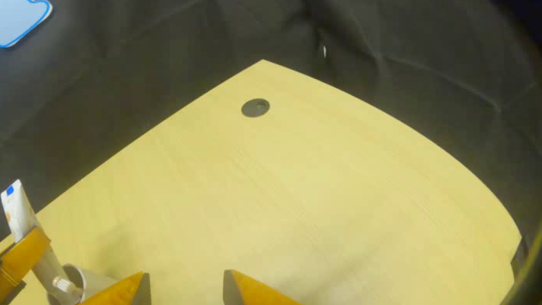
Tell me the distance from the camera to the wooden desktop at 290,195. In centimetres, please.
Estimated at 32.6 centimeters.
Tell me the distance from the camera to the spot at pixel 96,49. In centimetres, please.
Estimated at 41.2 centimeters.
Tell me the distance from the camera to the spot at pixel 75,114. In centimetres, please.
Estimated at 45.3 centimeters.
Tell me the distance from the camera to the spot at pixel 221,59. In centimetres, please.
Estimated at 62.4 centimeters.
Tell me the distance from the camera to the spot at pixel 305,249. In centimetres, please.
Estimated at 27.0 centimeters.
